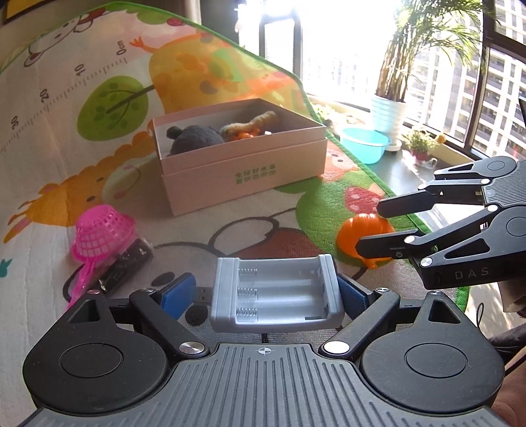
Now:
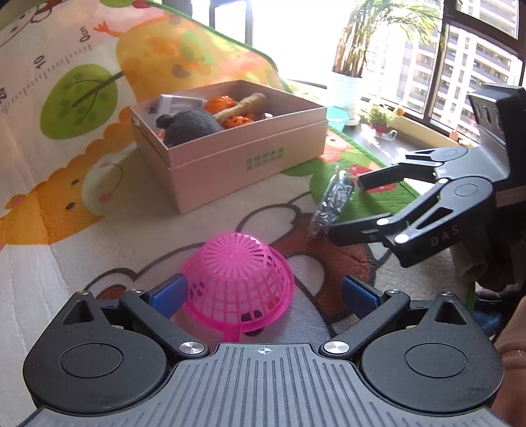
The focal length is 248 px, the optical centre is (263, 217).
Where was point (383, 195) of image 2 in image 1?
hidden
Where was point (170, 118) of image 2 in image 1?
[178, 130]
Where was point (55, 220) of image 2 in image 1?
[76, 209]
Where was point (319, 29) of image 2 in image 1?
[364, 51]
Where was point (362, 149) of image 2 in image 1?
[368, 171]
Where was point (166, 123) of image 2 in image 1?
[175, 134]
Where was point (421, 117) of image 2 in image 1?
[462, 145]
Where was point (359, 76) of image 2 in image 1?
[402, 100]
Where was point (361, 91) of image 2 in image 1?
[403, 116]
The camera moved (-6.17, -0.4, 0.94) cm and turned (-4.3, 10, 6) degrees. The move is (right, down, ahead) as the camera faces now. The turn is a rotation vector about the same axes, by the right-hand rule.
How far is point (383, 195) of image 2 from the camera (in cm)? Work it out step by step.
In image 1: hidden, so can't triangulate
Depth ≈ 25.4 cm
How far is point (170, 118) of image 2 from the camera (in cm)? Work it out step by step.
In image 1: (178, 130)
Lens distortion: too large to triangulate
Depth ≈ 23.2 cm
